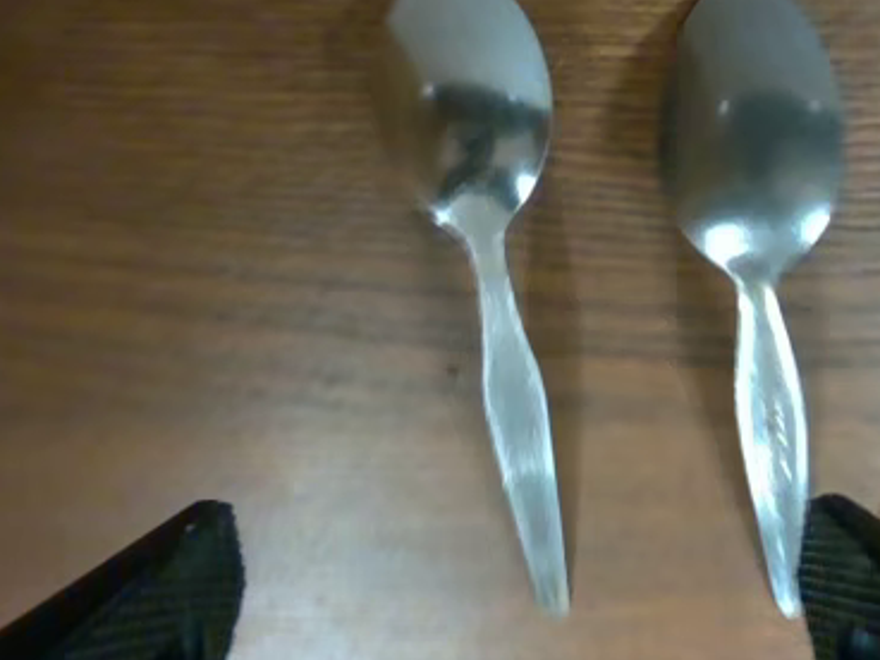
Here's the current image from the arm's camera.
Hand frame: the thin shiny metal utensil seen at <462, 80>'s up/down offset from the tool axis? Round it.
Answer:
Up: 0.04 metres.
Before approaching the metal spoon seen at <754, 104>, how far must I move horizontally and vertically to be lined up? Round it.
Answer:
Right: 0.04 metres, up: 0.04 metres.
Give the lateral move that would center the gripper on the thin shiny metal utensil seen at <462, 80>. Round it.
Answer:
Left: 0.01 metres.
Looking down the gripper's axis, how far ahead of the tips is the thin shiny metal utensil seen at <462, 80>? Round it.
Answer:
Approximately 0.05 metres.
